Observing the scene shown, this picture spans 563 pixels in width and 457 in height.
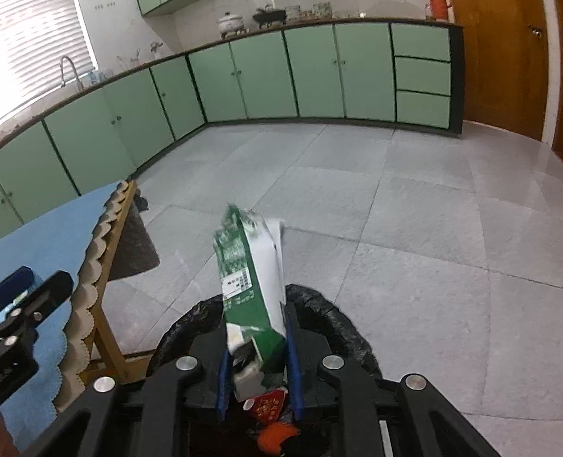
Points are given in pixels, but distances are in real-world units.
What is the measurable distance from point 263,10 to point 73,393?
7.592 feet

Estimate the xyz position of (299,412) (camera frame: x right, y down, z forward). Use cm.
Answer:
(0.6, 5.0, 6.3)

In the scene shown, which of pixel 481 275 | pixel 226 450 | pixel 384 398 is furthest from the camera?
pixel 481 275

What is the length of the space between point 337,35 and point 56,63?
218.6 centimetres

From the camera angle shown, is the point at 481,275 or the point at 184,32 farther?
the point at 184,32

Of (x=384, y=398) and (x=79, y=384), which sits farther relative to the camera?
(x=79, y=384)

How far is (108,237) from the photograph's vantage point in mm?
317

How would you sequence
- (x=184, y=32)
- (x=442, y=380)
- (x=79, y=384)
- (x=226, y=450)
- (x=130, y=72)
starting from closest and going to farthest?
1. (x=79, y=384)
2. (x=226, y=450)
3. (x=442, y=380)
4. (x=130, y=72)
5. (x=184, y=32)

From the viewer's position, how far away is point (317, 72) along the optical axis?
5.590 feet

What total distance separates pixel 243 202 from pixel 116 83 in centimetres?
134.9

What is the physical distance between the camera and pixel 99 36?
5.243 feet

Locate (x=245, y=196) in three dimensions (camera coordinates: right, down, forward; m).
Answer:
(-0.173, -0.154, 1.316)

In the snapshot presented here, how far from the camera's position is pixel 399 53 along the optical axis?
53.38 inches

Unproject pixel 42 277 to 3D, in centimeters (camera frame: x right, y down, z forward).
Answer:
(-31.3, 6.2, 25.4)

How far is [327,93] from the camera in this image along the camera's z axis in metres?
1.78

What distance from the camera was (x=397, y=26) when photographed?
4.056 ft

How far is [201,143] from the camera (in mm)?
2085

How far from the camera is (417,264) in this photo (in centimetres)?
83.2

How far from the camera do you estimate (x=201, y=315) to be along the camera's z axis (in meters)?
0.44

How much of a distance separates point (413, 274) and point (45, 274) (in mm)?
926

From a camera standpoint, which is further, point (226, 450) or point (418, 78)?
point (418, 78)

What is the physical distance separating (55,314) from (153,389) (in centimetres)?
24.7

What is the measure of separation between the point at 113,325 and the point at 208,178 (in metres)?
1.00
